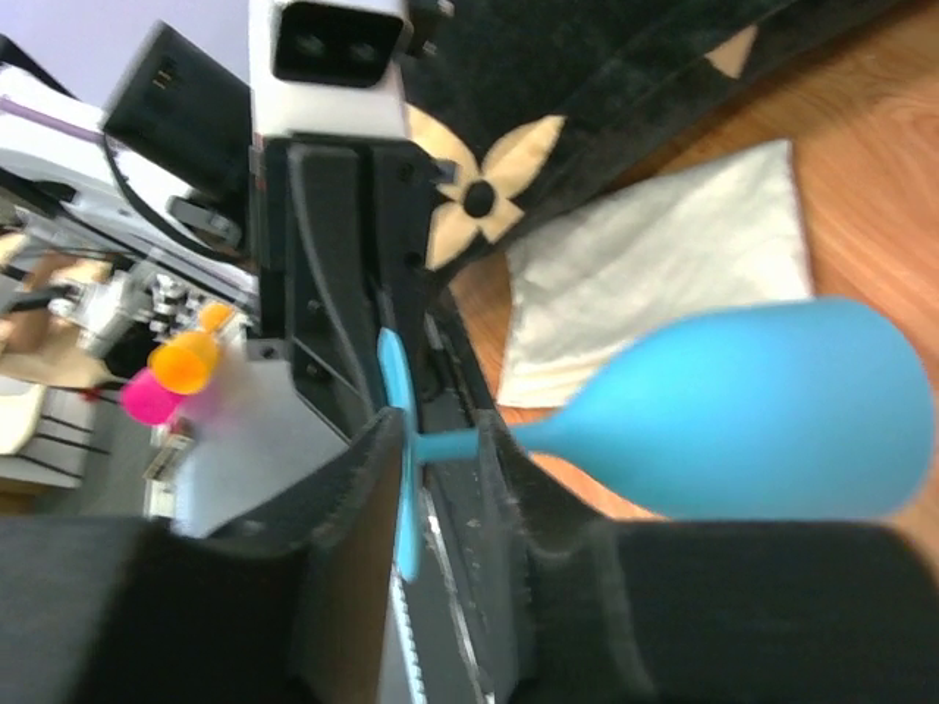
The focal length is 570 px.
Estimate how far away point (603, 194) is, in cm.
51.8
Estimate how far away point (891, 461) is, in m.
0.170
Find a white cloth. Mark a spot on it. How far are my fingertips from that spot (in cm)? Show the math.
Where the fingertips would meet: at (440, 423), depth ~ 14.9 cm
White cloth: at (702, 238), depth ~ 44.1 cm
Forward = object depth - fingertip depth = 44.1 - 14.9 = 29.2 cm
Right of the fingertips ~ 19.0 cm
Down from the fingertips ~ -10.5 cm
Total distance = sqrt(forward**2 + right**2 + down**2) = sqrt(29.2**2 + 19.0**2 + (-10.5)**2) = 36.4 cm
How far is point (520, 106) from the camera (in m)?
0.420
